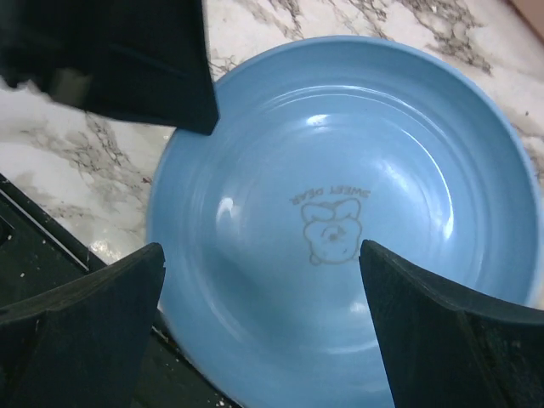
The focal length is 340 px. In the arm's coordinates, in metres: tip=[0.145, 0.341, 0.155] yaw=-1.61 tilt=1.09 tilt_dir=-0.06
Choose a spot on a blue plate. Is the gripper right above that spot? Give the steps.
Blue plate: pixel (340, 213)
Where the gripper would land: (259, 256)
Error right in the picture ≈ 0.046 m
Error up in the picture ≈ 0.025 m
Picture right, in the arm's axes = (cos(yaw), sin(yaw)) = (cos(-1.61), sin(-1.61)) = (-0.039, -0.999)
Picture up, in the arm's axes = (-sin(yaw), cos(yaw)) = (0.999, -0.039)
Move = error right · picture right + error up · picture up = 0.046 · (-0.039, -0.999) + 0.025 · (0.999, -0.039) = (0.023, -0.047) m
Target = tip + move = (0.145, 0.341) + (0.023, -0.047) = (0.168, 0.294) m
Distance to move = √(0.023² + (-0.047)²) = 0.052 m
Lined up (within 0.02 m)? 0.052 ≥ 0.02, so no
